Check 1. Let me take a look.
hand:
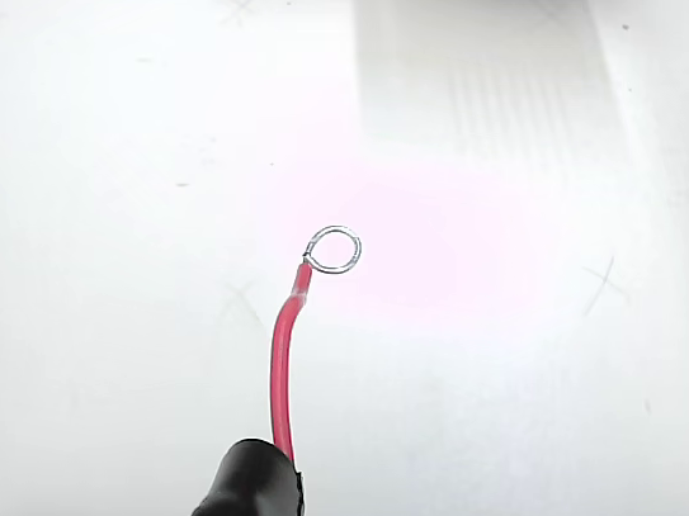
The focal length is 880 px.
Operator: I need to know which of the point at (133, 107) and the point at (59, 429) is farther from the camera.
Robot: The point at (133, 107).
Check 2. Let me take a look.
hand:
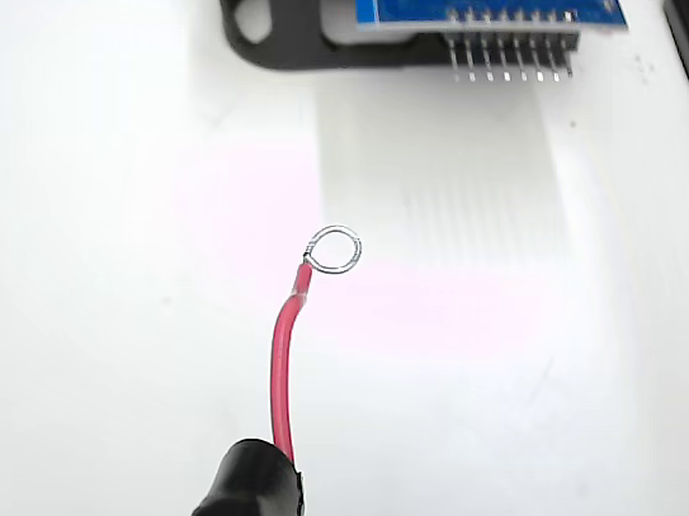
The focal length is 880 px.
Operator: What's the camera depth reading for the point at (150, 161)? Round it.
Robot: 13 inches.
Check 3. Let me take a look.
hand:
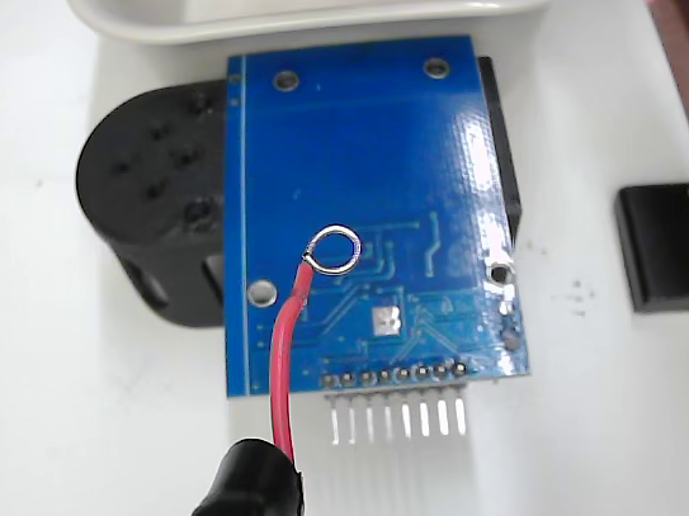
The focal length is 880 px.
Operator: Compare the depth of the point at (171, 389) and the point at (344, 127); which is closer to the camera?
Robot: The point at (344, 127).
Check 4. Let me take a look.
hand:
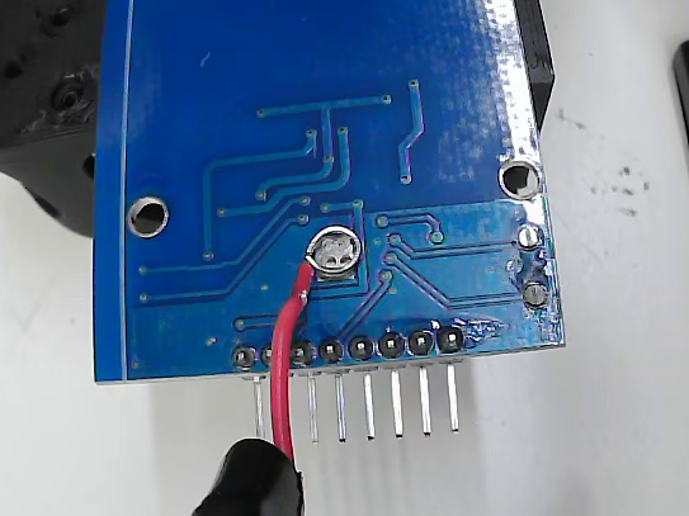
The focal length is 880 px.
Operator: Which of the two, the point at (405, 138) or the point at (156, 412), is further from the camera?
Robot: The point at (156, 412).
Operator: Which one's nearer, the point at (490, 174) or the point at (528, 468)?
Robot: The point at (490, 174).
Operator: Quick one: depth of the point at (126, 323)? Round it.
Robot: 6 inches.
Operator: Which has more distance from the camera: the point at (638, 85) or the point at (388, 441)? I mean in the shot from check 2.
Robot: The point at (638, 85).
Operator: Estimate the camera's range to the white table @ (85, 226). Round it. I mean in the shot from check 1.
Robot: 10 inches.
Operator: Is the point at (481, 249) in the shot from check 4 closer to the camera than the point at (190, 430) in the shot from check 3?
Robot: Yes.
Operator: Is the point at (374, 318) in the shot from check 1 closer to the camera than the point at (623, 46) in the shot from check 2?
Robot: Yes.
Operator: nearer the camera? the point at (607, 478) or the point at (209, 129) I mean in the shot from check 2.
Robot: The point at (607, 478).
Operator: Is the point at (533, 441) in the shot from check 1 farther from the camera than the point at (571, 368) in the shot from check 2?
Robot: No.
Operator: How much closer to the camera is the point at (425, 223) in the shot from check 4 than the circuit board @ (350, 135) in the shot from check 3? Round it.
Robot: 5 inches.
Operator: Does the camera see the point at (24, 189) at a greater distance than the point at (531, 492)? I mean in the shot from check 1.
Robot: Yes.
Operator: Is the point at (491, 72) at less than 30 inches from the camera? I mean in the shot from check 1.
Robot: Yes.
